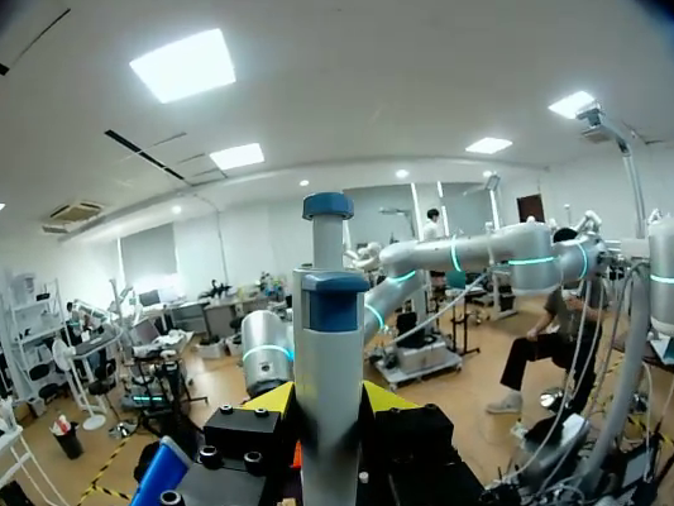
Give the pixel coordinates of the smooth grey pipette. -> 329,345
